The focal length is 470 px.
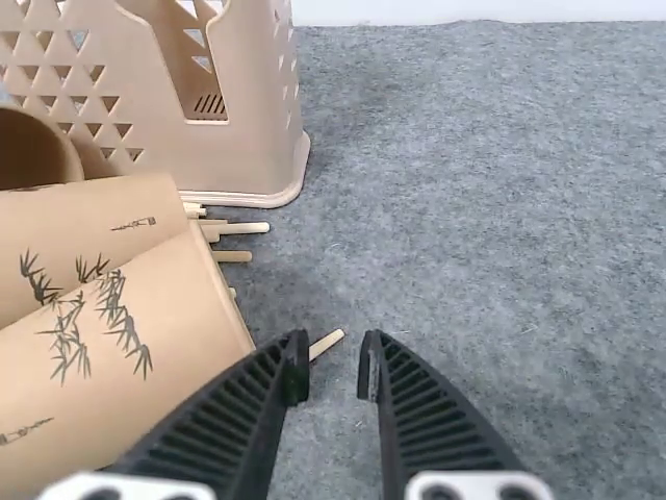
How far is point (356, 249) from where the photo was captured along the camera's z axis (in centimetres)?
24.8

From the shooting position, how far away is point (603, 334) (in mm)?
210

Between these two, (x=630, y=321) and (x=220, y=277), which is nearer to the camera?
(x=220, y=277)

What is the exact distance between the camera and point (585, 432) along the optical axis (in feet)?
0.602

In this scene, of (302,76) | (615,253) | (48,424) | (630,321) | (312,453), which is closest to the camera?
(48,424)

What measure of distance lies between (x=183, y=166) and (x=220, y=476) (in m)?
0.205

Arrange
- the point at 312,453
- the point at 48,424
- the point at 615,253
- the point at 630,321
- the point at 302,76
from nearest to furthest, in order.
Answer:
the point at 48,424 → the point at 312,453 → the point at 630,321 → the point at 615,253 → the point at 302,76

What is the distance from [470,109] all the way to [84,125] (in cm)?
23.7

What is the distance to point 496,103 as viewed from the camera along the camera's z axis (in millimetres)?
327

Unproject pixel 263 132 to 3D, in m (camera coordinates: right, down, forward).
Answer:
(-0.040, -0.059, 0.237)

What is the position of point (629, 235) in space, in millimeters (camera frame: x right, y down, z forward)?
(148, -8, 245)

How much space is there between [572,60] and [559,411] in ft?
0.922

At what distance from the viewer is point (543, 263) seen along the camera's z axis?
0.237 meters

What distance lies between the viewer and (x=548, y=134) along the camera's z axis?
30.2cm

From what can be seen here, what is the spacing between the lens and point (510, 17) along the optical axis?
40.8cm

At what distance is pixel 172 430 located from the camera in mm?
86

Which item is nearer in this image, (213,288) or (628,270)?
(213,288)

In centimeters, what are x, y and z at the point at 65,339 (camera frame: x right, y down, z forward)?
(-8.4, 2.6, 14.1)

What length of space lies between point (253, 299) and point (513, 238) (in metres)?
0.139

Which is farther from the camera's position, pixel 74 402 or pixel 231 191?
pixel 231 191

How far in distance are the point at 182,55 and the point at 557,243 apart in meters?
0.258

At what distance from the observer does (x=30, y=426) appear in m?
0.133
